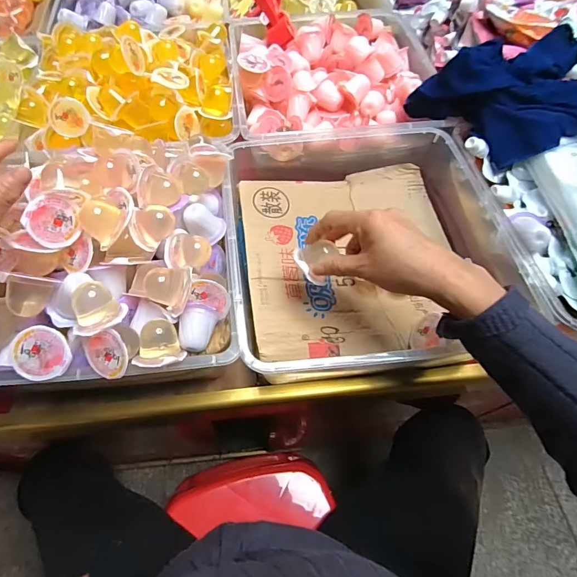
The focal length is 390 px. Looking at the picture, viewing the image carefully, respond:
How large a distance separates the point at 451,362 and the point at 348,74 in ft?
1.40

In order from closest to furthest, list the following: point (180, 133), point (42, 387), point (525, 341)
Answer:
point (525, 341)
point (42, 387)
point (180, 133)

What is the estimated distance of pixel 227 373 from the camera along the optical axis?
1.586 feet

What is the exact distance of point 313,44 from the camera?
0.58m

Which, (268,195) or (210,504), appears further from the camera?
(210,504)

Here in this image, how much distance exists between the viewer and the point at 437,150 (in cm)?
56.0

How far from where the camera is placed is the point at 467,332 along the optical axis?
12.89 inches

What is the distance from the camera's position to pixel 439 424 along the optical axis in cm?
70.8

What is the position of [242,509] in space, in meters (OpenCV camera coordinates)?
(-0.075, 0.335, 0.616)

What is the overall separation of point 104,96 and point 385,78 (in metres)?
0.42

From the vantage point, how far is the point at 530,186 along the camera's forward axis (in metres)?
0.48

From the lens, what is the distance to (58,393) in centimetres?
44.7

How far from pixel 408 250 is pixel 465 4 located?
480 millimetres

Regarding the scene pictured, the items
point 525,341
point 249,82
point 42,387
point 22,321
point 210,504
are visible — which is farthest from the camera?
point 210,504

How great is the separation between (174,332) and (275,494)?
40.1cm

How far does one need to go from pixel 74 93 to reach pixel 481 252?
1.918 ft

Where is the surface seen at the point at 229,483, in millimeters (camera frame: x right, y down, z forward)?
(-99, 307, 636)

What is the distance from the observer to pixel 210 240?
40.6 centimetres

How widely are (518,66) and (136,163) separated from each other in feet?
1.57

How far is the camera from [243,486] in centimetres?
63.1

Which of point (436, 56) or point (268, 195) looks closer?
point (268, 195)

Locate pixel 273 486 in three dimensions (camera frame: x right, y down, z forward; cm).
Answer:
(-2.8, 31.0, 63.9)

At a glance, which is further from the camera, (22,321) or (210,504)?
(210,504)
